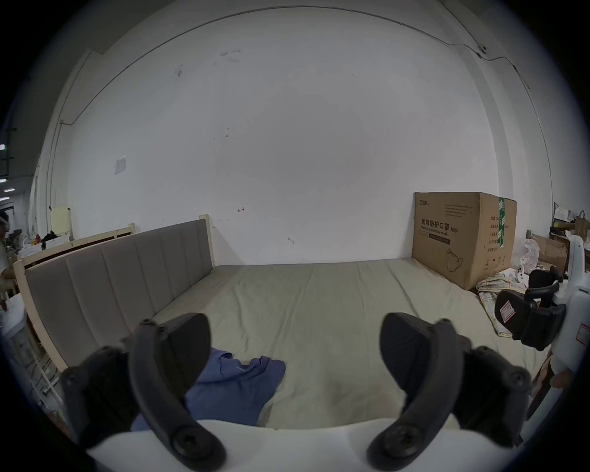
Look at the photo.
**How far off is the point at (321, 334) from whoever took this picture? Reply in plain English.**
The camera sees the point at (321, 334) at a depth of 500mm.

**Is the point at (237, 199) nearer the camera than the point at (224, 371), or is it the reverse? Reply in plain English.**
Depth-wise, of the point at (237, 199) and the point at (224, 371), the nearer is the point at (224, 371).

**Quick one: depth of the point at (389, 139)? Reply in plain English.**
The estimated depth of the point at (389, 139) from the camera is 1000mm.

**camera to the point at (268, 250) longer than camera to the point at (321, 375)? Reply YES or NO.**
YES

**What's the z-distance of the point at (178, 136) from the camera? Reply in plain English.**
The range from the camera to the point at (178, 136) is 1035mm.

